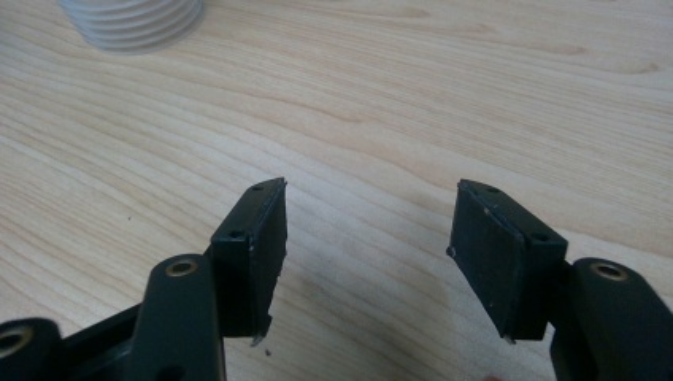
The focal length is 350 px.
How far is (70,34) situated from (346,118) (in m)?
0.17

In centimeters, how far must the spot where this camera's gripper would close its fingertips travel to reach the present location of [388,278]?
2.5

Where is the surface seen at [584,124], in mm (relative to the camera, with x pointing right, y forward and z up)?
(110, 152, 29)

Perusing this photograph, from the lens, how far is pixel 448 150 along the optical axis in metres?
0.15

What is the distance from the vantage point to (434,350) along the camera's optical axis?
0.10m

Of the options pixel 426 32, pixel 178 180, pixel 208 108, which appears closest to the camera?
pixel 178 180

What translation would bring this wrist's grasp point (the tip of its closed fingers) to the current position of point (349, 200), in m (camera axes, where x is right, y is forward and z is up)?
(-0.003, 0.021, 0.002)

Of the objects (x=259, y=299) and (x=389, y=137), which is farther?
(x=389, y=137)

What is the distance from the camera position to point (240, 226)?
0.07m

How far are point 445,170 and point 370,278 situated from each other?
0.06 meters

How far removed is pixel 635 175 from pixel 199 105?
0.622ft

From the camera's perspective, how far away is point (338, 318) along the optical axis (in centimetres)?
11.0

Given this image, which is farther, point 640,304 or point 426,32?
point 426,32

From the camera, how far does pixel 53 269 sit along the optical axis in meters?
0.12

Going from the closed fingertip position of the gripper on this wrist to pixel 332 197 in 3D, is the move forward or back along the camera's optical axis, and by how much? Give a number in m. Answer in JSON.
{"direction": "forward", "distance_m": 0.022}

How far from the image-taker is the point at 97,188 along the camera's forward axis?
13.9 cm

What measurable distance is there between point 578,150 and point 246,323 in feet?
0.48

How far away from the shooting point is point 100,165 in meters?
0.14

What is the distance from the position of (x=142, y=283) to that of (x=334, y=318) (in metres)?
0.07

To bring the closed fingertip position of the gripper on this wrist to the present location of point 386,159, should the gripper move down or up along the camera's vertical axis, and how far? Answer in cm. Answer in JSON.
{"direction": "up", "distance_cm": 1.9}

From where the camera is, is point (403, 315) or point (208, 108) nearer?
point (403, 315)

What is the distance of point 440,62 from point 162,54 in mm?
147

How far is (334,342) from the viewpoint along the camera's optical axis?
106 mm

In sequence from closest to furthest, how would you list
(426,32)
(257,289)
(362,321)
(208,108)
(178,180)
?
(257,289) → (362,321) → (178,180) → (208,108) → (426,32)

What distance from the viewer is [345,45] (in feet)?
0.61

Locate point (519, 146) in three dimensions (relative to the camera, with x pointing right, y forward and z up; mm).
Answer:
(78, 146, 18)

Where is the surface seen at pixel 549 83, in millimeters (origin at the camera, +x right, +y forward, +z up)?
(104, 167, 52)
